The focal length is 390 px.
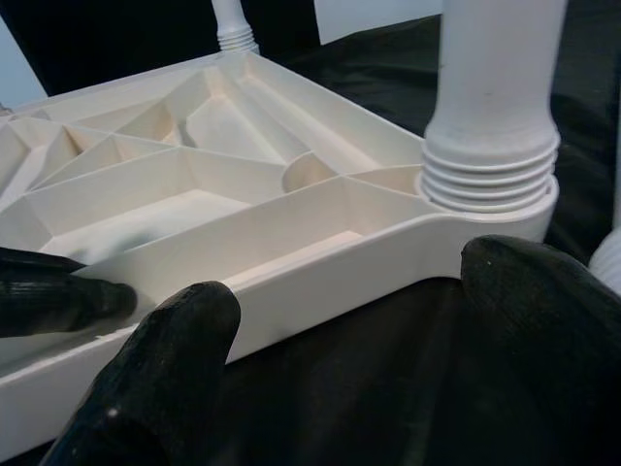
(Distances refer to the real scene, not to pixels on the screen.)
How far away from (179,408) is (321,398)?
86mm

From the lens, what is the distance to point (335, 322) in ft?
0.548

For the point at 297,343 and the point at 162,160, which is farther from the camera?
the point at 162,160

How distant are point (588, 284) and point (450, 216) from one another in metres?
0.082

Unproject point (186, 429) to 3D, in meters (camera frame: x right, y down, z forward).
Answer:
(-0.022, 0.035, 0.069)

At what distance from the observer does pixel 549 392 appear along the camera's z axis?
0.237ft

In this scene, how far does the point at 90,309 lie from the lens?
0.485ft

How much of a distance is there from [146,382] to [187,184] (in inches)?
8.48

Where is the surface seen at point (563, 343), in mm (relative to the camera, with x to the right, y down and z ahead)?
(43, 20, 67)

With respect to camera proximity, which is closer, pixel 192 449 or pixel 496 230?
pixel 192 449

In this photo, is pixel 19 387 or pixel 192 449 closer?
pixel 192 449

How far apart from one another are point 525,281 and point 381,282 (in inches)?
3.43

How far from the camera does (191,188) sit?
265 mm

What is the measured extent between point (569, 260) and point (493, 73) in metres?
0.075

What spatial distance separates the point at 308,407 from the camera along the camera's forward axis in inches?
5.50

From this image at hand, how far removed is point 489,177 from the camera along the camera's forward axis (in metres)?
0.143

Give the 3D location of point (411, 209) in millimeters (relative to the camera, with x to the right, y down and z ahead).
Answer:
(44, -8, 170)

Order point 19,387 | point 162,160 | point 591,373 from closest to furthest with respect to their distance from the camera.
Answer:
point 591,373, point 19,387, point 162,160

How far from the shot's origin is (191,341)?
7.4 cm

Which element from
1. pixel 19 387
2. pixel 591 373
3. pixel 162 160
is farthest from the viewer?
pixel 162 160

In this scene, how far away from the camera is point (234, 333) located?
0.101 meters

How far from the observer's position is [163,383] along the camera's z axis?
0.211ft

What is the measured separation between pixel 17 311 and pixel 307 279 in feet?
0.320
